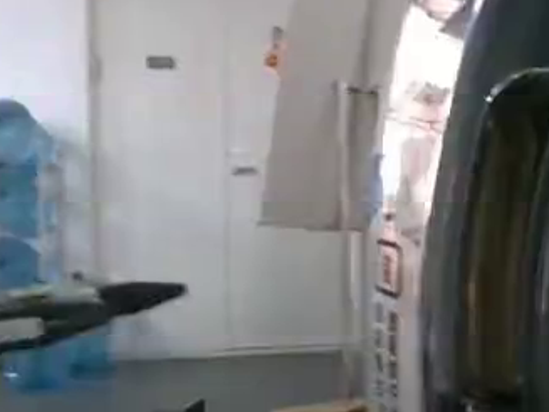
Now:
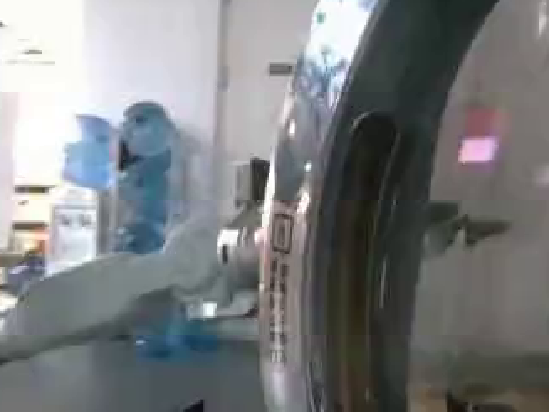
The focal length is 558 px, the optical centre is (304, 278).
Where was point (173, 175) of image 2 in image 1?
[43, 183]
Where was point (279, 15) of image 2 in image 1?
[155, 3]
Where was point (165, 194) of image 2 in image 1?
[35, 205]
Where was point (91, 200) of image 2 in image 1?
out of view
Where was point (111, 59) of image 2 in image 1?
out of view
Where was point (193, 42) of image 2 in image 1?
[58, 33]
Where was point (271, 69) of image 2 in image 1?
[150, 63]
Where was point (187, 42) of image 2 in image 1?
[50, 33]
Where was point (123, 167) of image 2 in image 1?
out of view
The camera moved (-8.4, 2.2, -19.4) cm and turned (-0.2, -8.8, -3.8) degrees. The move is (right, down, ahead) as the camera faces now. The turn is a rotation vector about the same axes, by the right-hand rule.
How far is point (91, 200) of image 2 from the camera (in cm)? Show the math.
Same point in image 1: out of view, so can't triangulate
Depth by eye ≈ 270.9 cm
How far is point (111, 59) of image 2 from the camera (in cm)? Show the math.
Same point in image 1: out of view, so can't triangulate
Depth by eye ≈ 293.4 cm
